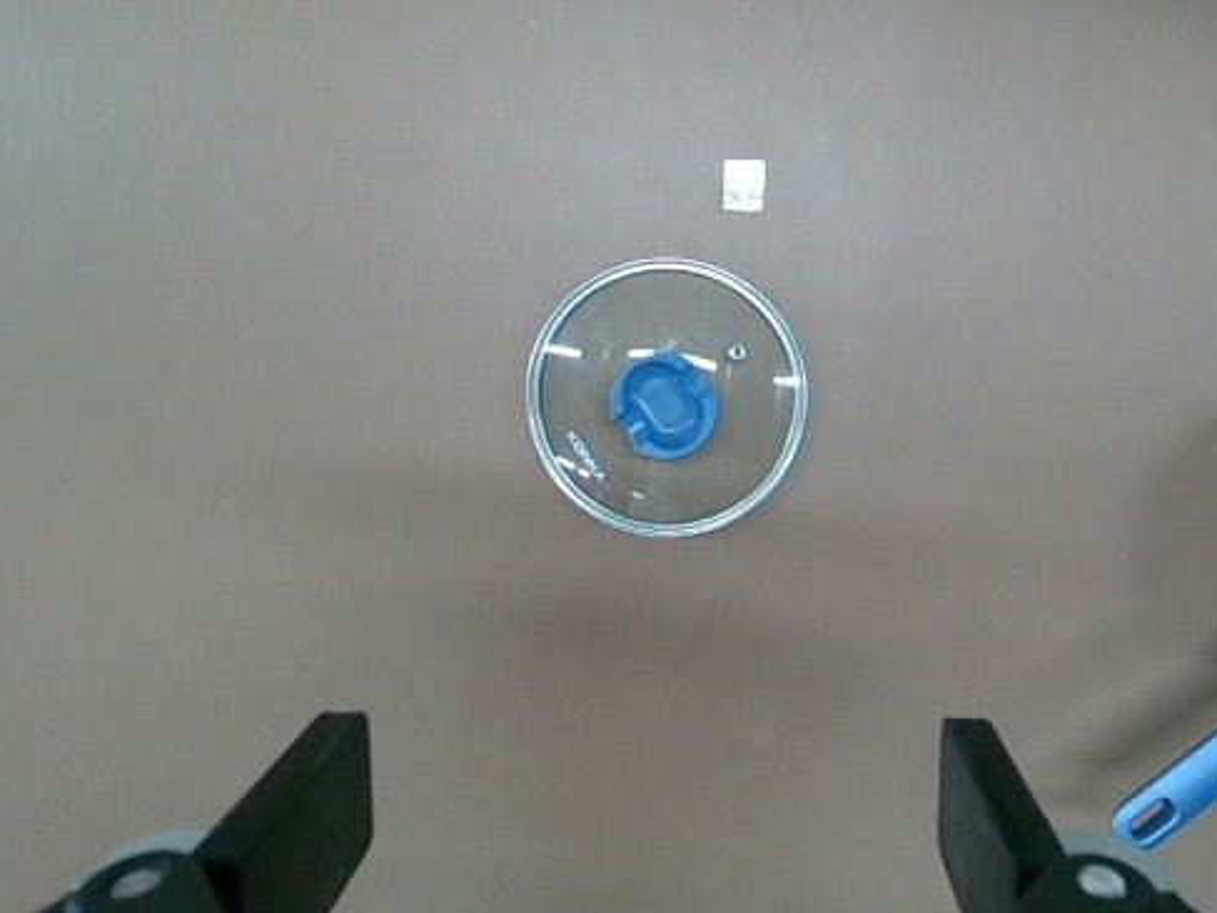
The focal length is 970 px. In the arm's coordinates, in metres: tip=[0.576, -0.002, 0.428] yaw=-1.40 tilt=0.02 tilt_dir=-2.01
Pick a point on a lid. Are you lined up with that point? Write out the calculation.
Lid: pixel (667, 400)
Spot straight below the gripper: (694, 413)
Gap right in the image ≈ -0.016 m
Gap up in the image ≈ 0.008 m
Image right, in the arm's axes = (cos(yaw), sin(yaw)) = (cos(-1.40), sin(-1.40)) = (0.170, -0.985)
Image up, in the arm's axes = (-sin(yaw), cos(yaw)) = (0.985, 0.170)
Move = gap right × image right + gap up × image up = -0.016 × (0.170, -0.985) + 0.008 × (0.985, 0.170) = (0.005, 0.017) m
Target = tip + move = (0.576, -0.002) + (0.005, 0.017) = (0.581, 0.015) m
Length of the move = √(0.005² + 0.017²) = 0.018 m
Lined up (within 0.02 m)? 0.018 < 0.02, so yes
